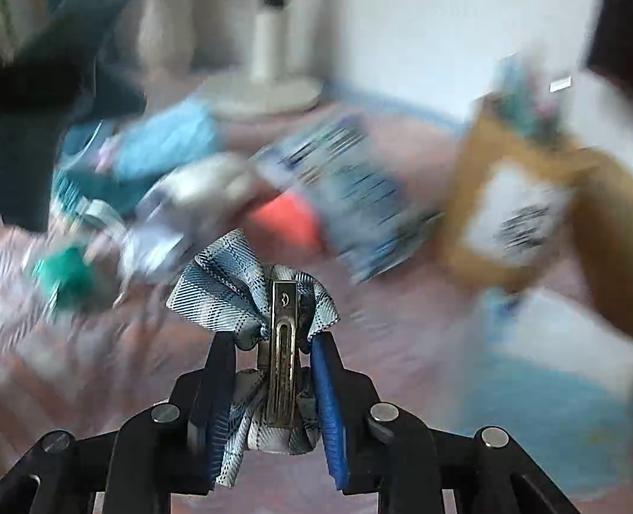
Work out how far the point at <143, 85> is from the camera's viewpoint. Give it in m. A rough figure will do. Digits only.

0.45

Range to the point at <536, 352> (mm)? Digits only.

166

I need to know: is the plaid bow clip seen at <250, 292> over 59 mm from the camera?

Yes

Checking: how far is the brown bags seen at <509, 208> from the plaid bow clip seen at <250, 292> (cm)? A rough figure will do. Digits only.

18

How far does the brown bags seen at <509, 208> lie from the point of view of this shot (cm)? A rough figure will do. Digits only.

21

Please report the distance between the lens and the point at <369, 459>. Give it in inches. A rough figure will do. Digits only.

3

